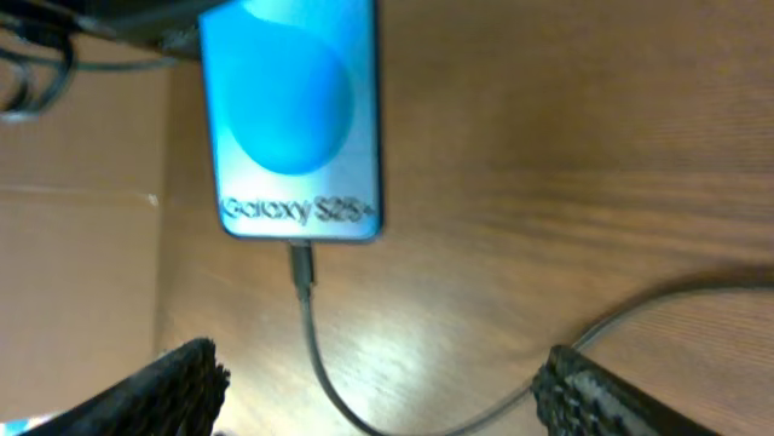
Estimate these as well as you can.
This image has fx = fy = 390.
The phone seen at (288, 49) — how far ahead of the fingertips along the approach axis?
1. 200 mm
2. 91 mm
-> 2.
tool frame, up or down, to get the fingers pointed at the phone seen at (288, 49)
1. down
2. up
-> 2.
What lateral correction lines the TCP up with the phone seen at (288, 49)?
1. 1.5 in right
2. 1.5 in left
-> 2.
